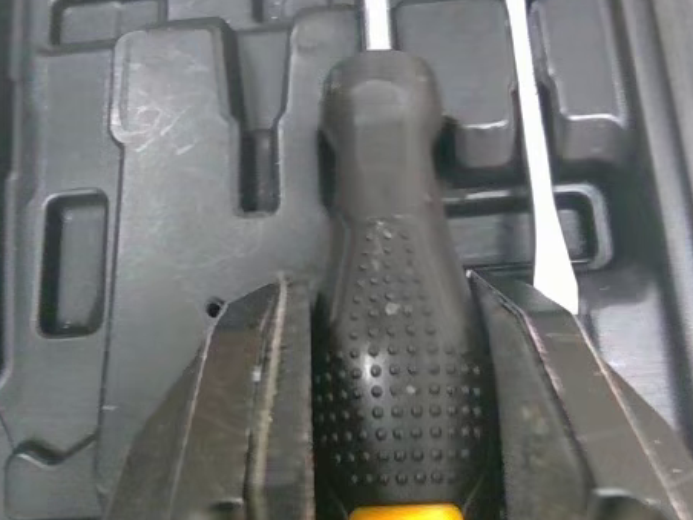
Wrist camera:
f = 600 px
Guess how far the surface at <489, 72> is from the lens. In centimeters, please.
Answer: It's 11.3cm away.
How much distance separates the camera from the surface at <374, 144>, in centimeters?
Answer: The surface at <374, 144> sits about 8.5cm away.
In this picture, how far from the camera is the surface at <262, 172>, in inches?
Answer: Estimated at 4.7in.
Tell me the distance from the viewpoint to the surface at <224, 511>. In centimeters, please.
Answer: Close to 5.3cm.
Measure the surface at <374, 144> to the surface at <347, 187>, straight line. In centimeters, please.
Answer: Around 0.7cm.
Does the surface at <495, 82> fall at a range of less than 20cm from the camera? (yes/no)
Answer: yes
